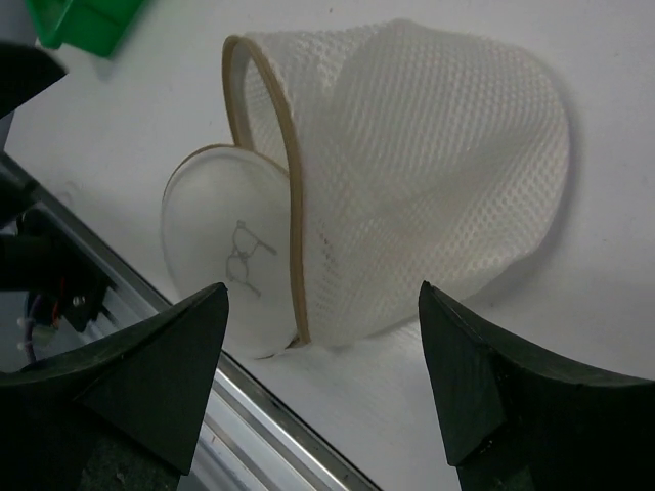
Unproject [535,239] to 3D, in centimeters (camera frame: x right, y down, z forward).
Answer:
(10.6, -0.2, 21.2)

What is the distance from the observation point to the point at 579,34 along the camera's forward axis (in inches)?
8.54

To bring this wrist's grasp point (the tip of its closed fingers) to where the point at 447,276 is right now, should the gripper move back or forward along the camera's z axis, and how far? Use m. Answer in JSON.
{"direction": "forward", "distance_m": 0.069}

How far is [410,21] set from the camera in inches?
10.63

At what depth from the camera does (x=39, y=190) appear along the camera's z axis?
0.521m

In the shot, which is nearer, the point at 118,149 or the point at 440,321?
the point at 440,321

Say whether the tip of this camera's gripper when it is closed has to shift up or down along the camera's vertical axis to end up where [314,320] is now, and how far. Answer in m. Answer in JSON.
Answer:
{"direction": "down", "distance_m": 0.021}

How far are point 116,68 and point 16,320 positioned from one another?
1.169 ft

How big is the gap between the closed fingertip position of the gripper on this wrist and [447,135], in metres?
0.097

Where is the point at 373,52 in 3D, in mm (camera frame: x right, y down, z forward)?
(16, -81, 169)

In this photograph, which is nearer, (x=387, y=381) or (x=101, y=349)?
(x=101, y=349)

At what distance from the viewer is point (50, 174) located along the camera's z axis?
0.516 m

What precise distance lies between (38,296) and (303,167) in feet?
1.525

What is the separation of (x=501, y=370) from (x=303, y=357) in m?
0.230

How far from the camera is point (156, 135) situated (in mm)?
406

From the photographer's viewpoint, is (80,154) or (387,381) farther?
(80,154)

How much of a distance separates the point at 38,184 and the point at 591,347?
24.91 inches

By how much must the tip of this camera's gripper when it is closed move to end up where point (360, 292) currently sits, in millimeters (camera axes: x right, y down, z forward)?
(18, 7, 58)

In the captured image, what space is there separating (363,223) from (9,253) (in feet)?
1.352

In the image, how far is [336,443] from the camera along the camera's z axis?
10.68 inches

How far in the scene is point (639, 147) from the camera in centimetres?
19.9

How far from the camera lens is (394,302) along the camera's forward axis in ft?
0.726

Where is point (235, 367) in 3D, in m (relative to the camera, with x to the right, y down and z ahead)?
(-0.081, 0.100, 0.324)

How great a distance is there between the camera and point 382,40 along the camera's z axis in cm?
17.2

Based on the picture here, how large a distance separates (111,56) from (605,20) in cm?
48.7

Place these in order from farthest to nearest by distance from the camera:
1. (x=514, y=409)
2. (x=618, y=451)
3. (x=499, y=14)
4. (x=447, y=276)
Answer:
(x=499, y=14)
(x=447, y=276)
(x=514, y=409)
(x=618, y=451)

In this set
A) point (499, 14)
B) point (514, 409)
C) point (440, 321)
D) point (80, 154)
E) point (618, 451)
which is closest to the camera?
point (618, 451)
